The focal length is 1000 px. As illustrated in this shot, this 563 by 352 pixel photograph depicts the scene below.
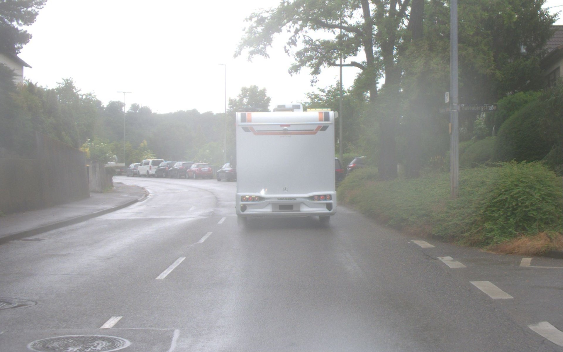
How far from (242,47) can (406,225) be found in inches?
455

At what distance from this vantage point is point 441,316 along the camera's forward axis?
9870 millimetres

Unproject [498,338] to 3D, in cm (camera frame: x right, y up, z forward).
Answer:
(193, -145, 885)

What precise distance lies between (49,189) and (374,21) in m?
11.7

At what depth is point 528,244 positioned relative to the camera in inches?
645

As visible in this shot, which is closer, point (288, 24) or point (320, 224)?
point (320, 224)

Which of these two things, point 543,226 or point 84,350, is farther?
point 543,226

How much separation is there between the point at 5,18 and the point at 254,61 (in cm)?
853

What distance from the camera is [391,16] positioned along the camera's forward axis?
28431mm

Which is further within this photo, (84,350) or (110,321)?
(110,321)

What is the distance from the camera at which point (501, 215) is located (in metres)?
17.2

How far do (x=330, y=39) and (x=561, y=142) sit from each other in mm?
10555

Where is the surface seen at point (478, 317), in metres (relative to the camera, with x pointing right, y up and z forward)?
(1.99, -1.44, 10.04)

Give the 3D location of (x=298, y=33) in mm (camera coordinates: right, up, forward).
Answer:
(702, 5071, 36889)

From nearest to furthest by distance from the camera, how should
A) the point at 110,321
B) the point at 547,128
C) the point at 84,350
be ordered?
the point at 84,350 < the point at 110,321 < the point at 547,128

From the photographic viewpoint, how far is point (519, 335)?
29.7 feet

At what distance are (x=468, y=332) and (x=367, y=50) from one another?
23019mm

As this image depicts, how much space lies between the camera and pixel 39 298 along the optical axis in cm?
1132

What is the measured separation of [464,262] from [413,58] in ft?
43.5

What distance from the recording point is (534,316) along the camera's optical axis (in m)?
10.1

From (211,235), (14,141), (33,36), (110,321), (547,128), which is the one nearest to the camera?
(110,321)

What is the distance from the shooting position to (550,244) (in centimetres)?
1605

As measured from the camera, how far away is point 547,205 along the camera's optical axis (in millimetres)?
16888
